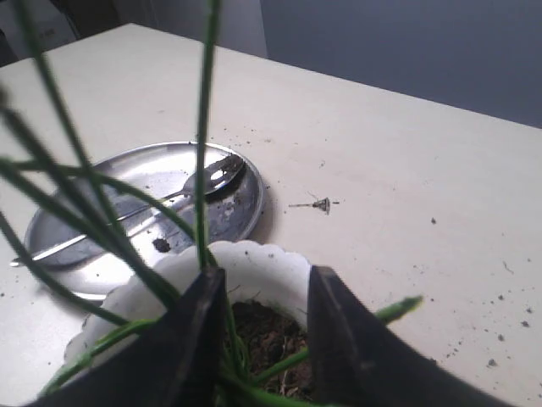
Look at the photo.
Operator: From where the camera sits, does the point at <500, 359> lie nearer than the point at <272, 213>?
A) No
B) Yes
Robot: B
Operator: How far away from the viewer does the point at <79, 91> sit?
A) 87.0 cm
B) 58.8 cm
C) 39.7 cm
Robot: B
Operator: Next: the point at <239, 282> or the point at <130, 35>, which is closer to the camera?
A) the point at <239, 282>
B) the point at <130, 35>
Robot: A
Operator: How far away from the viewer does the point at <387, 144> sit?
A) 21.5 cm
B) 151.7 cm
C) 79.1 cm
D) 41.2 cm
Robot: D
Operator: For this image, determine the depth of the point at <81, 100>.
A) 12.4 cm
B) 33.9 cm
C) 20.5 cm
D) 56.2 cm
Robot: D
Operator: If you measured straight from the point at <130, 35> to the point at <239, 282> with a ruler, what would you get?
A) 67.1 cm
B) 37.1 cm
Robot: A
